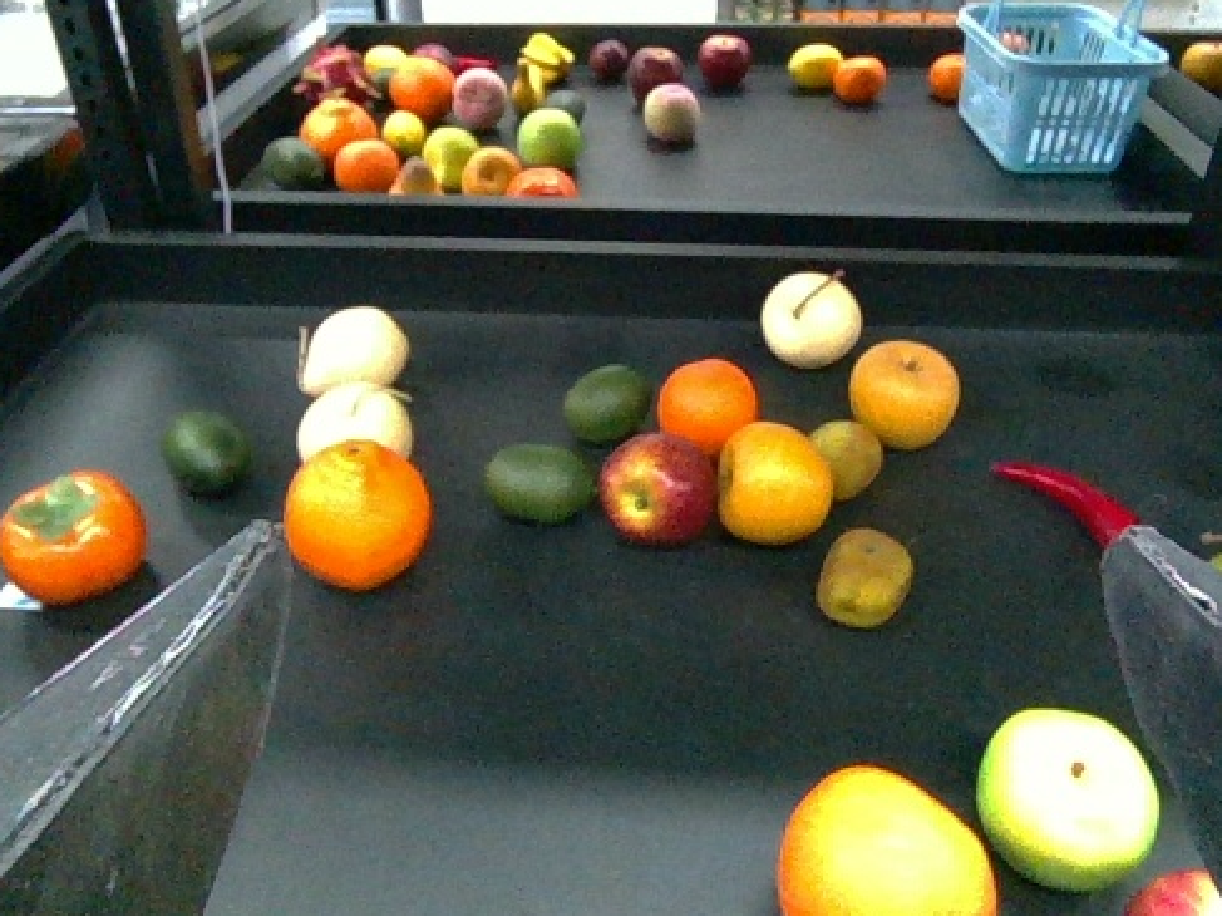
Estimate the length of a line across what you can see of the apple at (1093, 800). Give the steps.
Real size ≈ 8.5 cm
Edges: (977, 800), (1158, 800)
Size in the image = 1158 - 977 = 181 px
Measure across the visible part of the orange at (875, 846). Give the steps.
Real size ≈ 9.2 cm
Edges: (781, 846), (984, 846)
Size in the image = 984 - 781 = 203 px
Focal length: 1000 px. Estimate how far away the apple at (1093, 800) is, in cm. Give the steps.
Depth = focal length * real size / size in the image = 1000 * 8.5 / 181 = 47.0 cm
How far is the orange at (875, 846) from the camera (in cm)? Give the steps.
Depth = focal length * real size / size in the image = 1000 * 9.2 / 203 = 45.3 cm
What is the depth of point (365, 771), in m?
0.563
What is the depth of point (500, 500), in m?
0.727
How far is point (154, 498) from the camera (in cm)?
76.5
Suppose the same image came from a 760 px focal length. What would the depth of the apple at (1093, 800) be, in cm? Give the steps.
Depth = focal length * real size / size in the image = 760 * 8.5 / 181 = 35.7 cm
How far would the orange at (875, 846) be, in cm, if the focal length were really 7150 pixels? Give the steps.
Depth = focal length * real size / size in the image = 7150 * 9.2 / 203 = 324.0 cm
